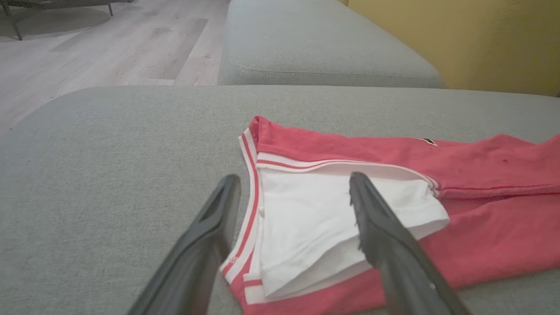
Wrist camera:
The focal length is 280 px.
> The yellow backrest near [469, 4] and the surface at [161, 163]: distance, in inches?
31
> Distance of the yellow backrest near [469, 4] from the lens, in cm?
64
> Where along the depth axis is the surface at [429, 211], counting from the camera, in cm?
19
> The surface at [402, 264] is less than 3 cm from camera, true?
Nope
